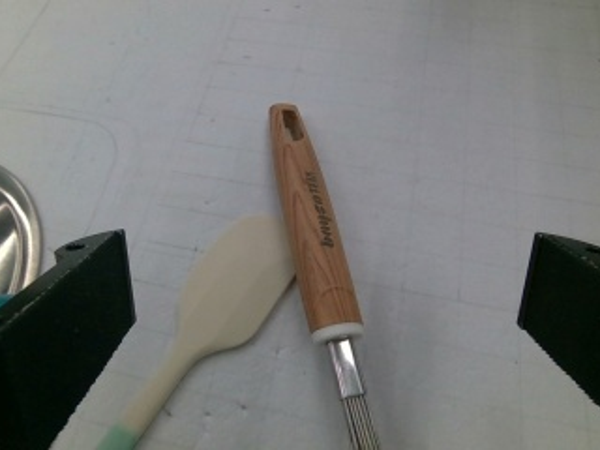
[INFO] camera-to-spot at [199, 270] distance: 182 mm
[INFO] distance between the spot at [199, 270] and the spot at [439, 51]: 182 mm
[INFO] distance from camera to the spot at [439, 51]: 236 mm
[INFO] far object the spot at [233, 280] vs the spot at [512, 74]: the spot at [512, 74]
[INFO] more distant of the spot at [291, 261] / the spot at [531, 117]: the spot at [531, 117]
